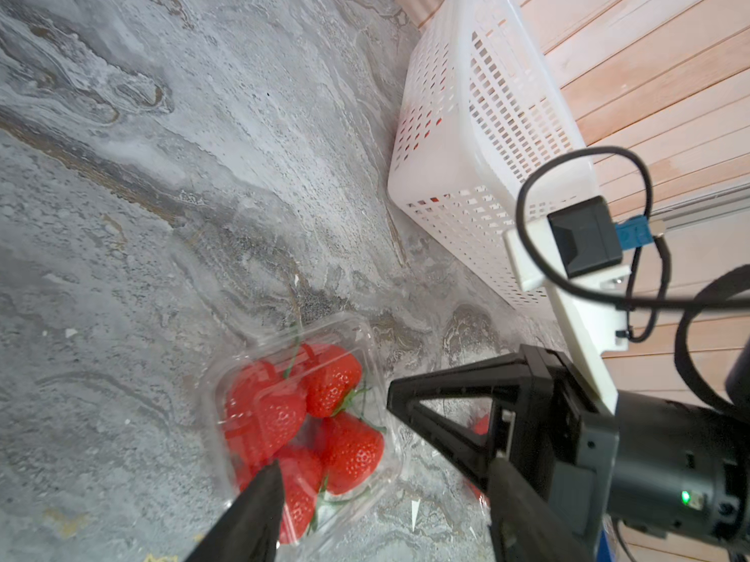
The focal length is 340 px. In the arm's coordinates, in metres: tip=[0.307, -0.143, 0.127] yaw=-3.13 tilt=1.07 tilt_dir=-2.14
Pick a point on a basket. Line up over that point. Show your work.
Basket: at (486, 122)
Going straight down, the gripper lands at: (223, 449)
Error right in the picture ≈ 0.248 m
Error up in the picture ≈ 0.334 m
Picture right, in the arm's axes = (cos(yaw), sin(yaw)) = (cos(-3.13), sin(-3.13)) = (-1.000, -0.012)
Picture up, in the arm's axes = (-sin(yaw), cos(yaw)) = (0.012, -1.000)
Move = error right · picture right + error up · picture up = 0.248 · (-1.000, -0.012) + 0.334 · (0.012, -1.000) = (-0.244, -0.337) m
New position = tip + move = (0.307, -0.143) + (-0.244, -0.337) = (0.063, -0.480) m
Distance to move = √((-0.244)² + (-0.337)²) = 0.416 m
Lined up already (within 0.02 m)? 0.416 ≥ 0.02, so no
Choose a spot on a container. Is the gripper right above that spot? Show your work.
Container: at (345, 331)
Going straight down, the gripper lands at: (223, 449)
Error right in the picture ≈ 0.073 m
Error up in the picture ≈ 0.067 m
Picture right, in the arm's axes = (cos(yaw), sin(yaw)) = (cos(-3.13), sin(-3.13)) = (-1.000, -0.012)
Picture up, in the arm's axes = (-sin(yaw), cos(yaw)) = (0.012, -1.000)
Move = error right · picture right + error up · picture up = 0.073 · (-1.000, -0.012) + 0.067 · (0.012, -1.000) = (-0.072, -0.068) m
New position = tip + move = (0.307, -0.143) + (-0.072, -0.068) = (0.235, -0.211) m
Distance to move = √((-0.072)² + (-0.068)²) = 0.099 m
Lined up (within 0.02 m)? 0.099 ≥ 0.02, so no
